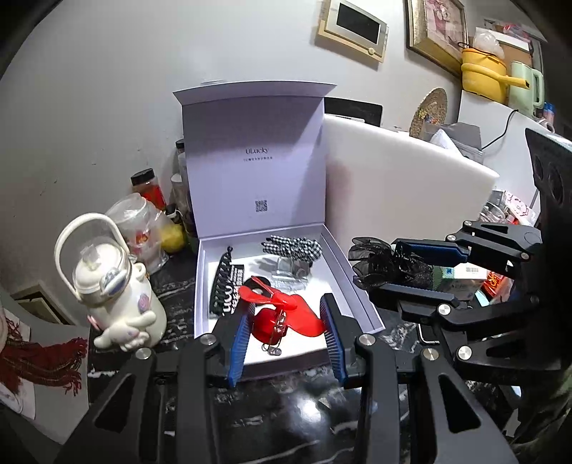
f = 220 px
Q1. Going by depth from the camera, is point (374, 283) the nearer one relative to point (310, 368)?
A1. yes

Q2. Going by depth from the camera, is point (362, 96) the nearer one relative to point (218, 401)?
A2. no

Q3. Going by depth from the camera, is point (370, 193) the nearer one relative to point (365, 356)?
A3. no

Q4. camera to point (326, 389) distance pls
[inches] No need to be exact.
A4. 9 inches

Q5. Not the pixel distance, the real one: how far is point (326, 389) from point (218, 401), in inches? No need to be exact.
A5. 5 inches

